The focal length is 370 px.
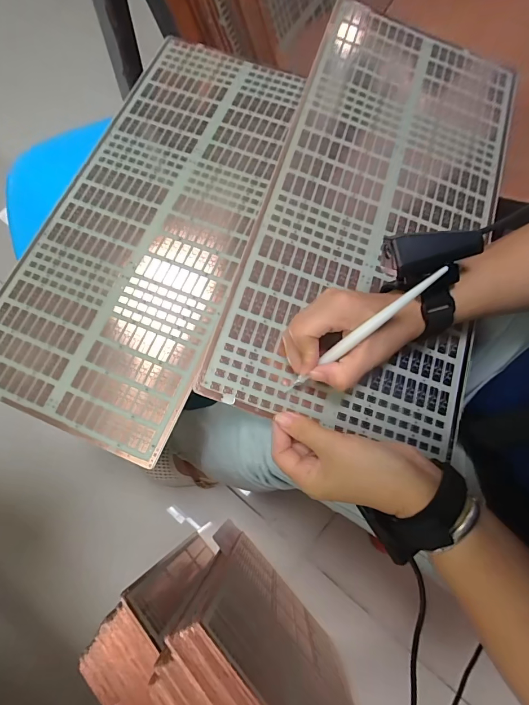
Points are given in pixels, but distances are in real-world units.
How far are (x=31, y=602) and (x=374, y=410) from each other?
0.850 m

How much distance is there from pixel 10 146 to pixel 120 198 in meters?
0.790

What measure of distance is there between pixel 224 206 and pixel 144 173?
11.0 cm

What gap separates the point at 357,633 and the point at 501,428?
539 millimetres

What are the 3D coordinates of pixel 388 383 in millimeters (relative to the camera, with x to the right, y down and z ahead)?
(115, 30, 357)

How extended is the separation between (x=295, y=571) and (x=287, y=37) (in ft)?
2.995

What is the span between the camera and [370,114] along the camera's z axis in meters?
0.457

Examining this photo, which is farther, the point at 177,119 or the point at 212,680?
the point at 177,119

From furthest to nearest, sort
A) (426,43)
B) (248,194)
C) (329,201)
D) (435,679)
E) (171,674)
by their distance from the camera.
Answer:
(435,679)
(426,43)
(248,194)
(329,201)
(171,674)

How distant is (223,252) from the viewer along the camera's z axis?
0.427 metres

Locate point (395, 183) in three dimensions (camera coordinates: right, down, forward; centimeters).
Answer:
(14.0, -18.1, 43.3)

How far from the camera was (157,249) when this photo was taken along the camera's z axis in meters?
0.425

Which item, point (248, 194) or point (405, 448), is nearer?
point (405, 448)

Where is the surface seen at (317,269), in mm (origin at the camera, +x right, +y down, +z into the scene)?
(51, -80, 380)

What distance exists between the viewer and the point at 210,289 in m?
0.409

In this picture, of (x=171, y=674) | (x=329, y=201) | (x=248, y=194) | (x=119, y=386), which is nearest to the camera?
(x=171, y=674)

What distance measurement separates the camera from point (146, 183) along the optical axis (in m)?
0.456

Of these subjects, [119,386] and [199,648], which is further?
[119,386]

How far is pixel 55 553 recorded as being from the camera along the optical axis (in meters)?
0.815

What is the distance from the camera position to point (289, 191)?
40.1 centimetres

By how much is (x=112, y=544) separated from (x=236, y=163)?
895mm

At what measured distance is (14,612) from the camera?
2.279ft

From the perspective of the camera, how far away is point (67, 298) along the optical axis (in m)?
0.401
